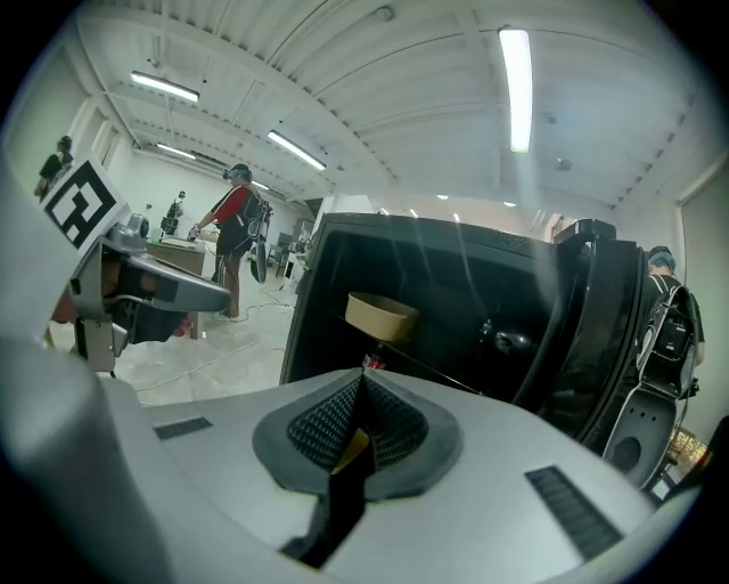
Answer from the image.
Input: Taking point (x=333, y=280) as the reference, how far behind it is point (x=384, y=178) in depth? [metres]
Output: 2.66 m
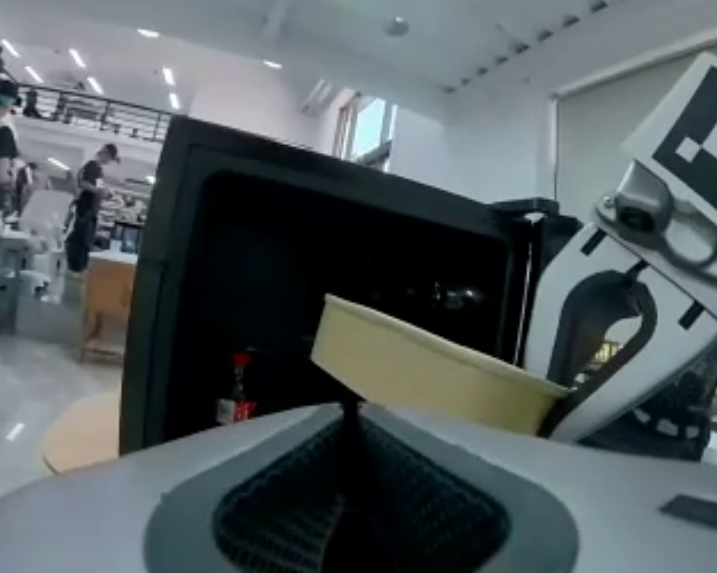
Input: Taking point (x=628, y=390) as the reference, how far behind it is point (x=619, y=60) in depth? [metres]
Output: 1.37 m
